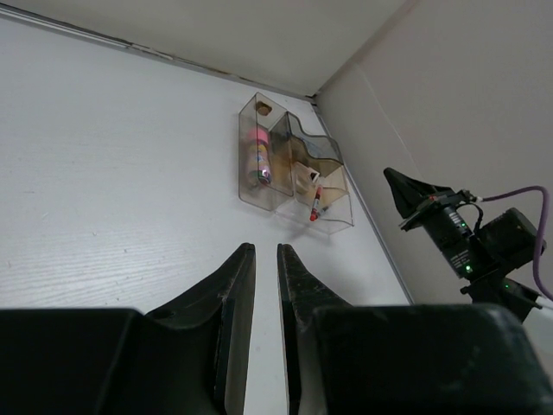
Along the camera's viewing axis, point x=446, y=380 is 30mm out.
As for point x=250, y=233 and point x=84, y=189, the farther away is point x=250, y=233.
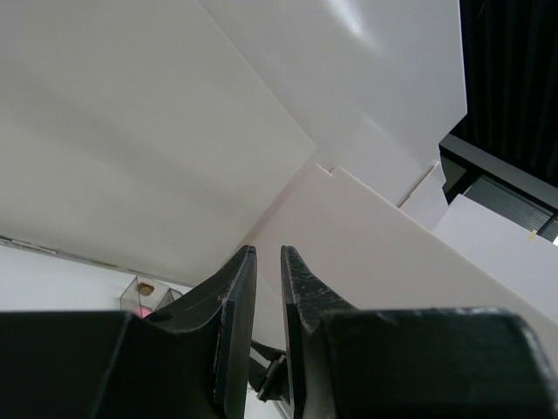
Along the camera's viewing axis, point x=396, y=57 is 1012mm out.
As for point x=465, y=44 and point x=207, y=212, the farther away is point x=465, y=44.
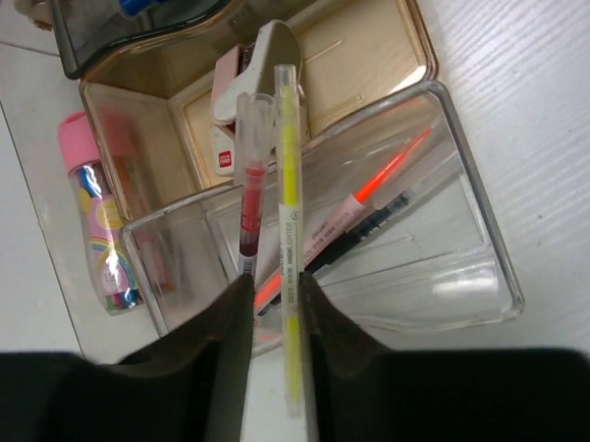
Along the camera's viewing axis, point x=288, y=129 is 156mm out.
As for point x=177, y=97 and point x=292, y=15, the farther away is point x=177, y=97.
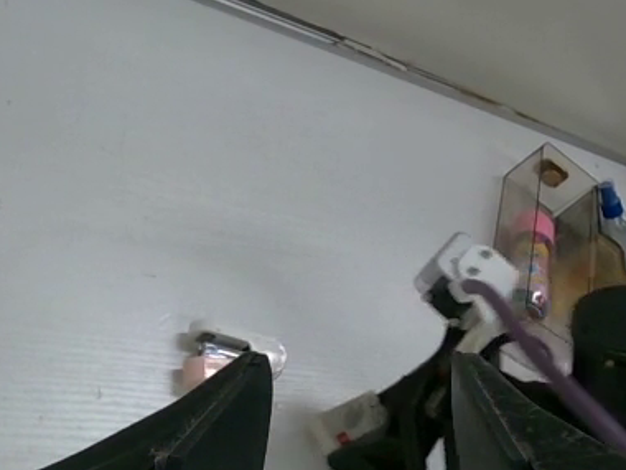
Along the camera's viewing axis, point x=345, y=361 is 495mm out.
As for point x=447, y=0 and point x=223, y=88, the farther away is point x=447, y=0.
